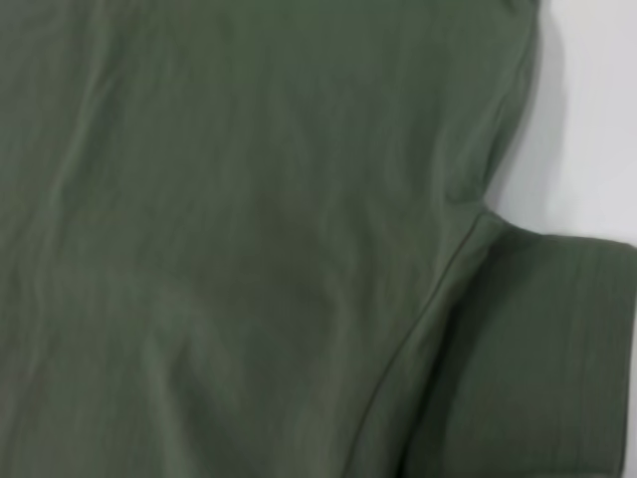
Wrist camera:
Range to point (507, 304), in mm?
228

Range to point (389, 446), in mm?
222

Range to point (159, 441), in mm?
257

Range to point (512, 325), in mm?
225

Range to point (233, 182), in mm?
302

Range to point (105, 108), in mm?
365

